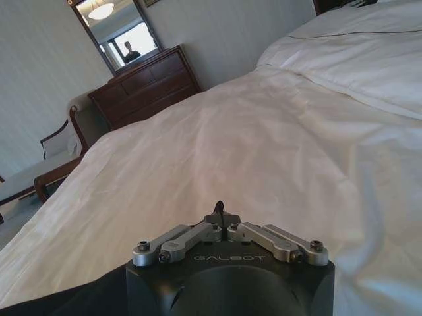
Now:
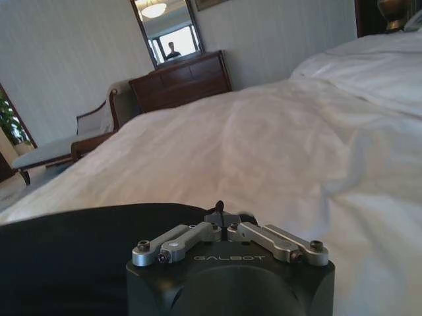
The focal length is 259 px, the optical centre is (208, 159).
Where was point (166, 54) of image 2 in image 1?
[124, 56]
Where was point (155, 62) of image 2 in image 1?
[113, 68]
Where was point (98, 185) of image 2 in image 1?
[54, 260]
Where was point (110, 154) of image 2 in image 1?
[70, 202]
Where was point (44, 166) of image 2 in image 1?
[17, 199]
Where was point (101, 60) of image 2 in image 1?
[54, 76]
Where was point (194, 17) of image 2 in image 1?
[144, 13]
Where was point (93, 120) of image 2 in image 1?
[59, 141]
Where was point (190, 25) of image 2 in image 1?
[142, 22]
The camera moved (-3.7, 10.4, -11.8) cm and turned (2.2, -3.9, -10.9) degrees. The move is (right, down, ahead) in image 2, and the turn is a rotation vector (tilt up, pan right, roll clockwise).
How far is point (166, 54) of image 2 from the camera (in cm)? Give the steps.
In image 1: (124, 56)
Lens distortion: small
With the camera's turn undone = (124, 56) rotated by (-2.2, 3.9, 10.9) degrees = (163, 57)
Shift in x = 163 − 166 = -3 px, too small to triangulate
Depth ≈ 335.0 cm
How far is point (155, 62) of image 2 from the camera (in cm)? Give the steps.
In image 1: (113, 68)
Lens distortion: small
With the camera's turn undone = (113, 68) rotated by (-2.2, 3.9, 10.9) degrees = (151, 67)
Shift in y = 67 − 62 = 5 px, too small to triangulate
Depth ≈ 338.3 cm
